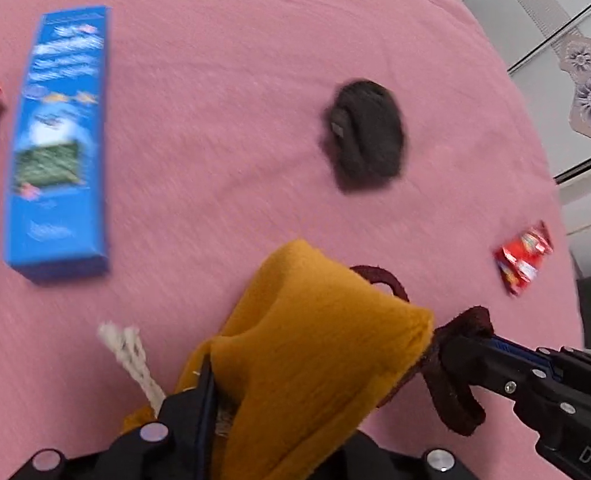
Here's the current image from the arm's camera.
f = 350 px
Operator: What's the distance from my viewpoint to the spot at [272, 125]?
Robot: 23.2 cm
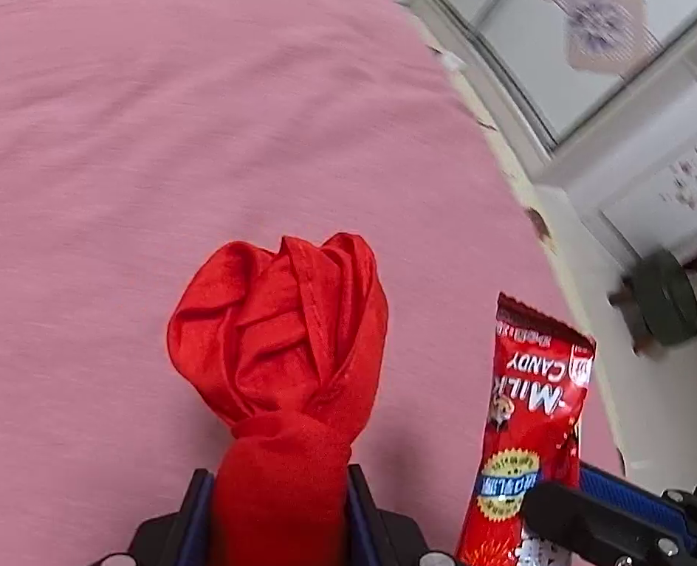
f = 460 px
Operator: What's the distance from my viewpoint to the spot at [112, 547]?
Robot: 15.9 cm
